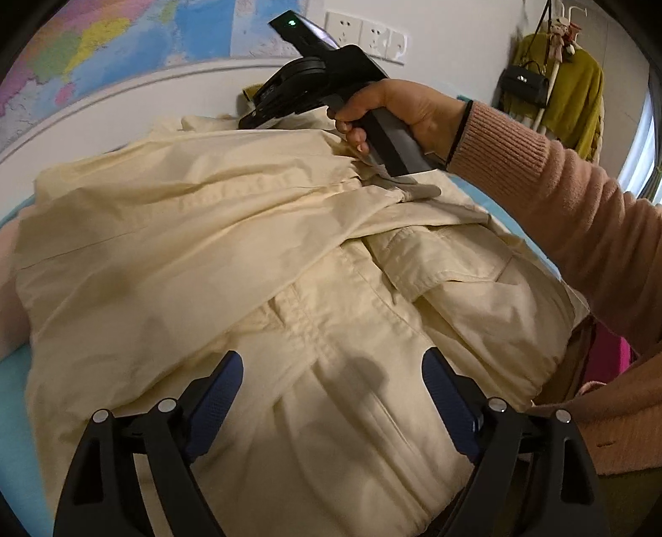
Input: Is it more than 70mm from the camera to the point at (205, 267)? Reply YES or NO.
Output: YES.
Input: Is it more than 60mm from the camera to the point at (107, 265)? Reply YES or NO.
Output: YES.
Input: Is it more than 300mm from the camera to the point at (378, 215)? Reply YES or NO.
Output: NO.
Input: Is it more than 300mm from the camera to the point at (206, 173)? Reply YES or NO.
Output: NO.
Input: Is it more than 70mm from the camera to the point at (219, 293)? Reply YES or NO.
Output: YES.
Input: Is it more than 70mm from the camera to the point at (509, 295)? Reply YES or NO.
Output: YES.
